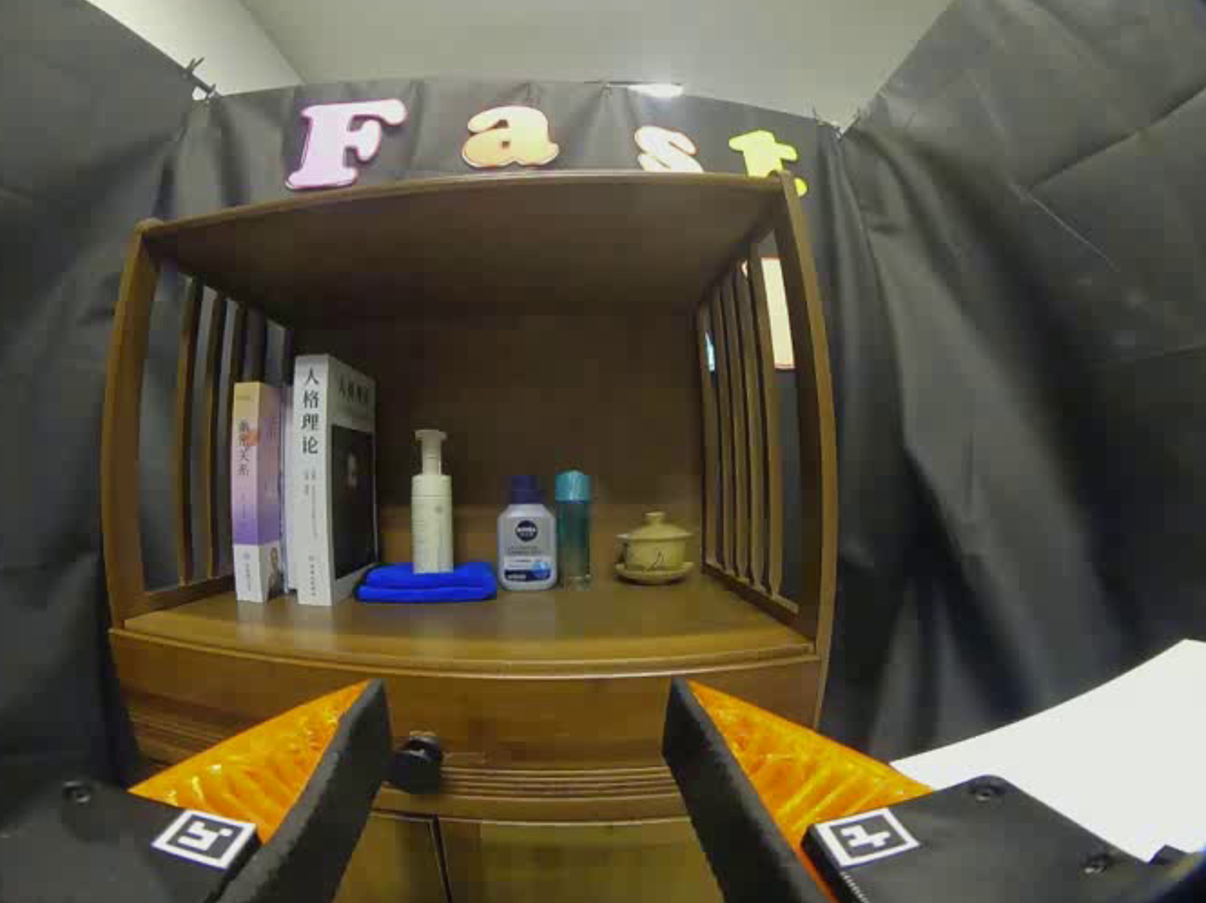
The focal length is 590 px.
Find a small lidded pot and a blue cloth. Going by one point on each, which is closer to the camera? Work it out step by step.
Small lidded pot: pixel (653, 546), depth: about 63.5 cm
Blue cloth: pixel (430, 582), depth: about 57.1 cm
Comparison: 57.1 < 63.5
Answer: blue cloth
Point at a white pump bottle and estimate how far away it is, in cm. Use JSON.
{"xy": [434, 499], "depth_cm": 63.7}
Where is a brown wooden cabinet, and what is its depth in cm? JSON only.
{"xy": [474, 648], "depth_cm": 40.9}
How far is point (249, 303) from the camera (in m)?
0.630
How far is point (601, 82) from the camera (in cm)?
157.0
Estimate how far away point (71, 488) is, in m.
0.781
